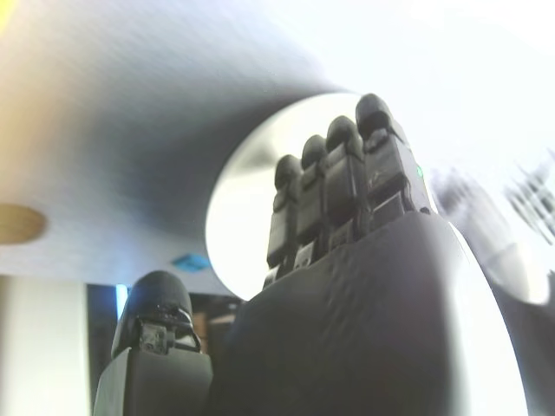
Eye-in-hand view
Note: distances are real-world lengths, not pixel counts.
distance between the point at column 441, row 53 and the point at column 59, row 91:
234 mm
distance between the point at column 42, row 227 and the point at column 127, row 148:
98 mm
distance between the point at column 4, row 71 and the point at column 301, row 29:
136 mm
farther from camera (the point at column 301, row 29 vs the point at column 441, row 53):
the point at column 441, row 53
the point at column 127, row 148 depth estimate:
175 mm
